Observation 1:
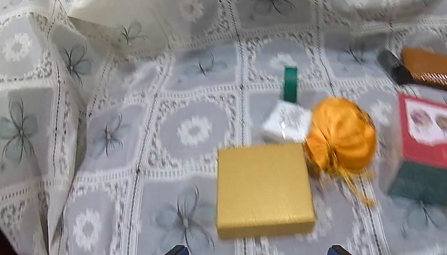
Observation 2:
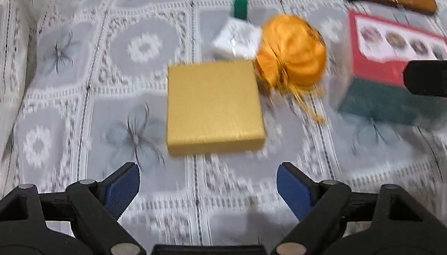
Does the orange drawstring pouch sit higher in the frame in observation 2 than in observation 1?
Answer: yes
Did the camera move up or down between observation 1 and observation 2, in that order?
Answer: down
